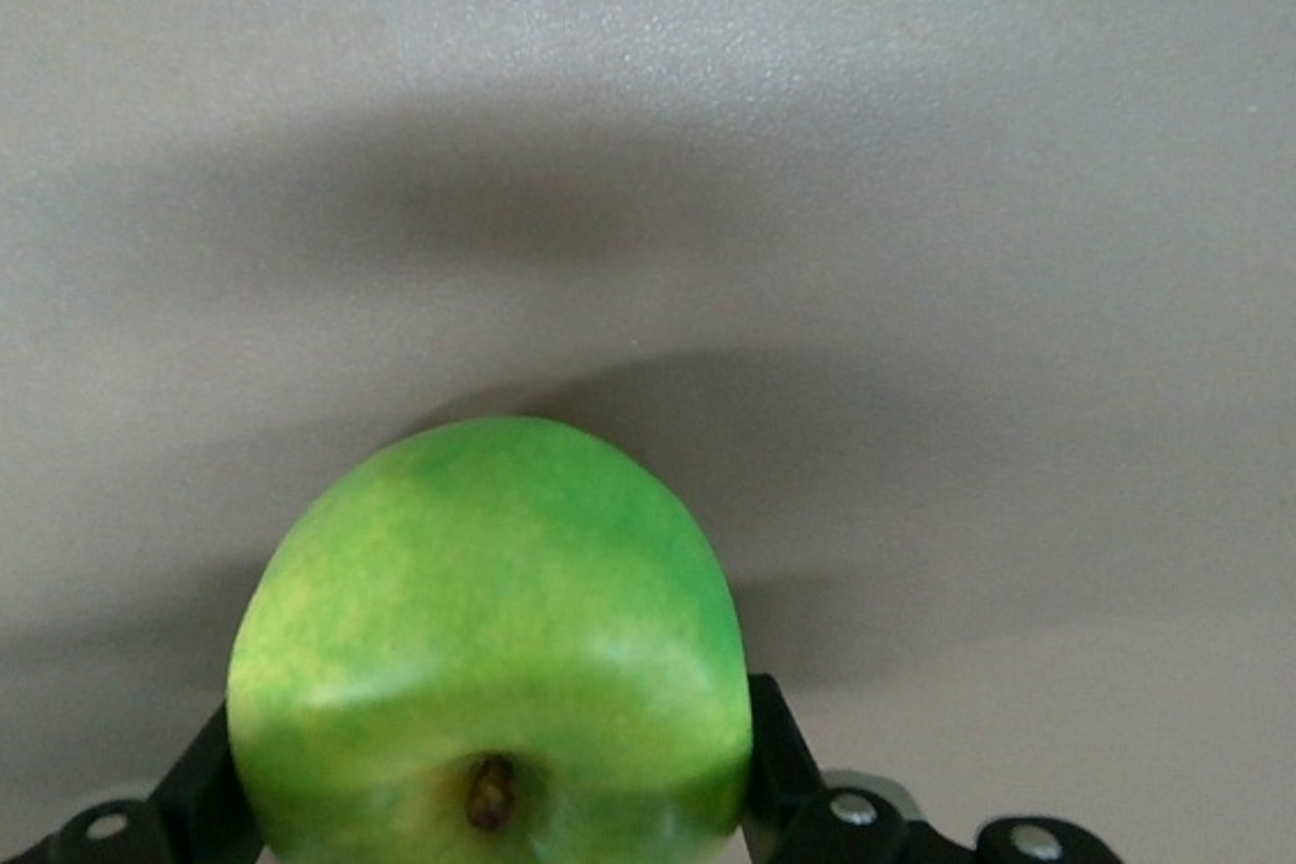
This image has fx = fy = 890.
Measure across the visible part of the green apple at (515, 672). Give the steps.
True size ≈ 7.1 cm
Edges: (230, 672), (745, 672)
Apparent size = 745 - 230 = 515 px
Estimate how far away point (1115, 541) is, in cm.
17.4
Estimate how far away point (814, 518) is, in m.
0.17
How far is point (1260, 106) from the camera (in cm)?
15.2
